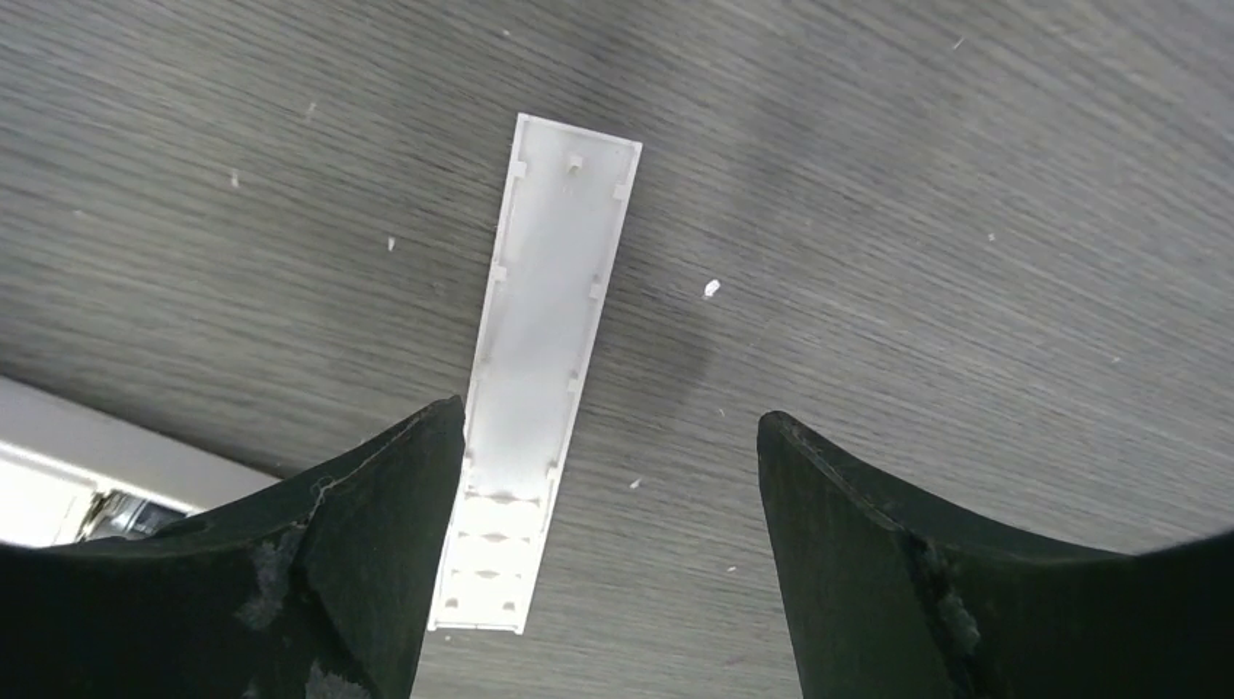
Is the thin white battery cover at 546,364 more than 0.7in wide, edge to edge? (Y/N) Y
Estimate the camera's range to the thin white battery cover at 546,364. 7in
